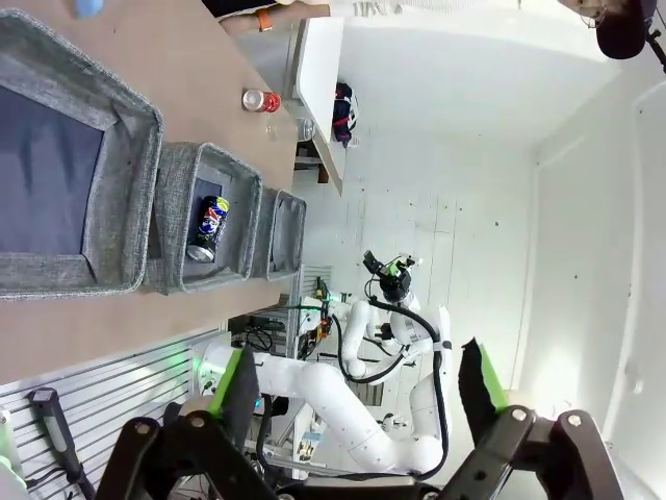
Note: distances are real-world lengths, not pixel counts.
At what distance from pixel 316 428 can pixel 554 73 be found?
2.85 meters

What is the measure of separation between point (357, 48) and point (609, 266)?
215.6cm

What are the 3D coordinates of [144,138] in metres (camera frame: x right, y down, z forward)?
(-0.242, -0.147, 0.414)

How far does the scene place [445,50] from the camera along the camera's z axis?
2074 millimetres

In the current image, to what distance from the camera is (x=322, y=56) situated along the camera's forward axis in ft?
4.81

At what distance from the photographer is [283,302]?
82.34 inches

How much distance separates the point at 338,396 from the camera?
3.003ft

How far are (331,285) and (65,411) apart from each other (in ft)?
10.46

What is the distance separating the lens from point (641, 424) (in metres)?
1.38

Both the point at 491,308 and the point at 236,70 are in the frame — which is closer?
the point at 236,70

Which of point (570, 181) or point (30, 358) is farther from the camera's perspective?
point (570, 181)

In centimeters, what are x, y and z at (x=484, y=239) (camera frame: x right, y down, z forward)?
(140.7, -15.8, 344.4)

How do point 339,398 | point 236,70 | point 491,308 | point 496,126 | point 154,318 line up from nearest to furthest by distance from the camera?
point 154,318 < point 236,70 < point 339,398 < point 496,126 < point 491,308

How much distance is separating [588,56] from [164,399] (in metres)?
2.60

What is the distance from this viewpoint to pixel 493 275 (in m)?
3.42

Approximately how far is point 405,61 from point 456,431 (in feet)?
10.57

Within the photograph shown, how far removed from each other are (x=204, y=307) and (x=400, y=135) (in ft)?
10.86

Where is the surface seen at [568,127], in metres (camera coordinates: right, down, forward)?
(1.860, -1.030, 2.527)

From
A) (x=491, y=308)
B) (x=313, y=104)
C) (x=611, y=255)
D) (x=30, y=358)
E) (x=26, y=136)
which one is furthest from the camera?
(x=491, y=308)

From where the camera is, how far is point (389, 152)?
3.65 m

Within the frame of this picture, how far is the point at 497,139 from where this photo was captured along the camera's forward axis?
129.95 inches

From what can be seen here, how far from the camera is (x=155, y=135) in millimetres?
410

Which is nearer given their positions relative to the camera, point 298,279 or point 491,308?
point 298,279
